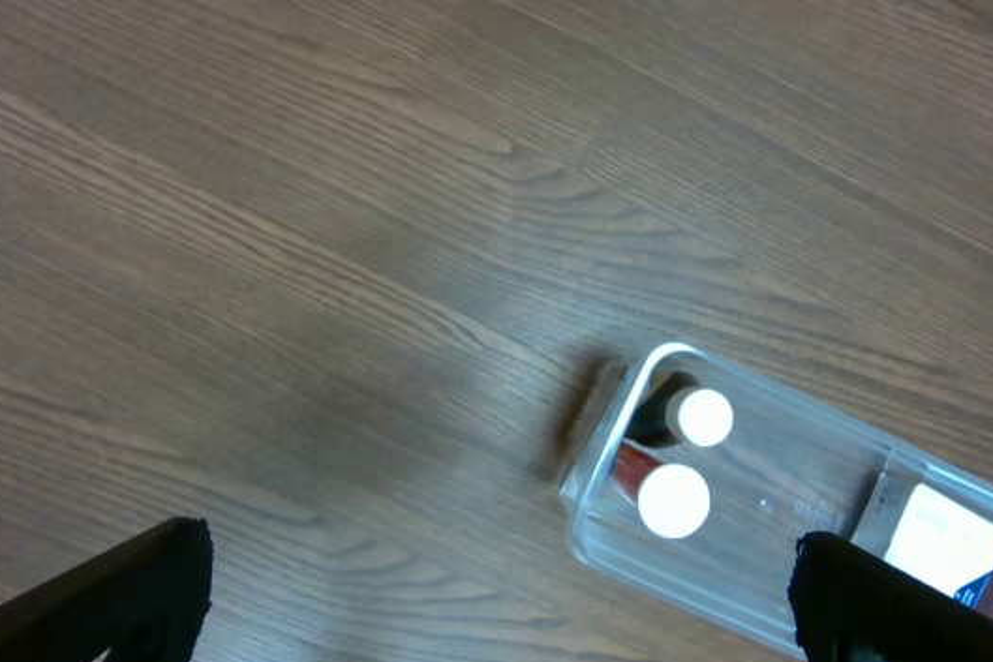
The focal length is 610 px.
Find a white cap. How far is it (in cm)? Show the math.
Location: (674, 494)
Edge pixels: (672, 464), (672, 537)
Apparent span = 537 - 464 = 73 px
True span: about 3.4 cm
Depth = focal length * true span / apparent span = 610 * 3.4 / 73 = 28.4 cm
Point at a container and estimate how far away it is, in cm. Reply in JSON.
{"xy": [804, 469], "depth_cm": 44.0}
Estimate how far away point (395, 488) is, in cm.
40.7
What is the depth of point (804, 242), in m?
0.443
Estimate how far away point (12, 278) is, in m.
0.382
